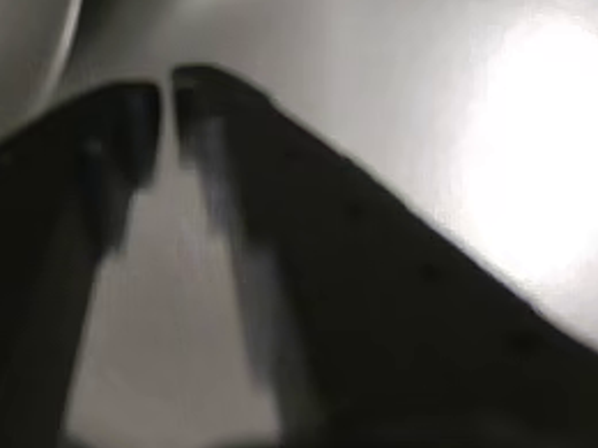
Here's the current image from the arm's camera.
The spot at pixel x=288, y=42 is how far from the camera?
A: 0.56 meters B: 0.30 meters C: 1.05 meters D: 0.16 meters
D
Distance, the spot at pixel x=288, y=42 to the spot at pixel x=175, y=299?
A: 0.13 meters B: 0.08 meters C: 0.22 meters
B
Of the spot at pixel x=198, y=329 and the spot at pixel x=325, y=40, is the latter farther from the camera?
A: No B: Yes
A
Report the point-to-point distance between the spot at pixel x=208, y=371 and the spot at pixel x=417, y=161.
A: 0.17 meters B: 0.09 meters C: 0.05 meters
B
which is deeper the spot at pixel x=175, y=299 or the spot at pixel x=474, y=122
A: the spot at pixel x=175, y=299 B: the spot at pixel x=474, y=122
A
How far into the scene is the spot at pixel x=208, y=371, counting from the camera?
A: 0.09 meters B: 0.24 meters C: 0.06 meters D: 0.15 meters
B
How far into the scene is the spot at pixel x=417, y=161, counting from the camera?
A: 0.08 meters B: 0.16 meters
B
